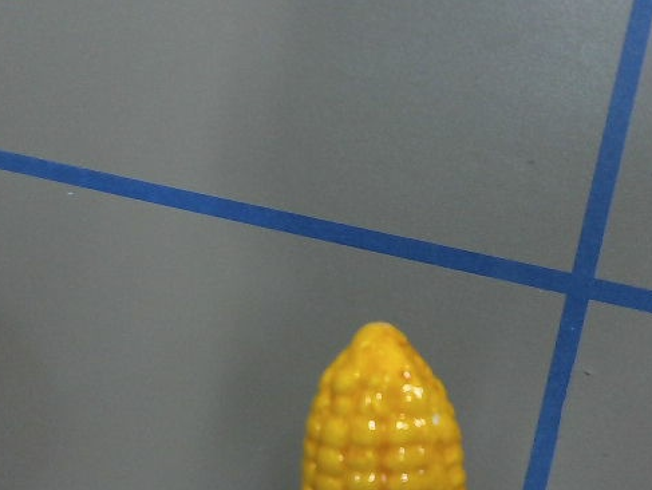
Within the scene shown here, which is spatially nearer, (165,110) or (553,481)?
(553,481)

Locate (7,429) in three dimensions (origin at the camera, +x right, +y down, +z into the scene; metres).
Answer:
(-0.174, 0.101, 0.336)

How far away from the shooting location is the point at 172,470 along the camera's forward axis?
320 millimetres

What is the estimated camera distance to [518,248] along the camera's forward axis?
0.959ft

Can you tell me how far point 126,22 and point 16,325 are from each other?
0.174m

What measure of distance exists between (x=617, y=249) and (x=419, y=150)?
103 mm

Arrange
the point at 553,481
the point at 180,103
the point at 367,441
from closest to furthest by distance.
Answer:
the point at 367,441 < the point at 553,481 < the point at 180,103

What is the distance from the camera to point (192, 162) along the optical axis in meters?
0.321

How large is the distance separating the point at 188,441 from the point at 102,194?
0.137m

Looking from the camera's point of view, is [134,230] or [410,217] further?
[134,230]

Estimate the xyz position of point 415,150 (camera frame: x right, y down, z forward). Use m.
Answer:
(0.044, -0.046, 0.302)

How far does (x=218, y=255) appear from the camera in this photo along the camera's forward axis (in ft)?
1.042

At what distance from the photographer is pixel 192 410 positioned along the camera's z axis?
12.54 inches

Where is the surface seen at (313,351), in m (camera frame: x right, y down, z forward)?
(-0.006, 0.053, 0.308)

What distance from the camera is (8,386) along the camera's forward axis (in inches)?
13.24

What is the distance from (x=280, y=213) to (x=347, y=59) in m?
0.083

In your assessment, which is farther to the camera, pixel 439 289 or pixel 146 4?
pixel 146 4

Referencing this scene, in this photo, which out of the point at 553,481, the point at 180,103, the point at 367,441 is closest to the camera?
the point at 367,441

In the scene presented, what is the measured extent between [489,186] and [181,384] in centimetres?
18.5

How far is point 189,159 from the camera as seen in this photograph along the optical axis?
32.1 centimetres

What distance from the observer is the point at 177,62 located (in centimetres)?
32.4

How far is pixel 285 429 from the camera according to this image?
31.0 cm

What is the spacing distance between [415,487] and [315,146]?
0.211 metres
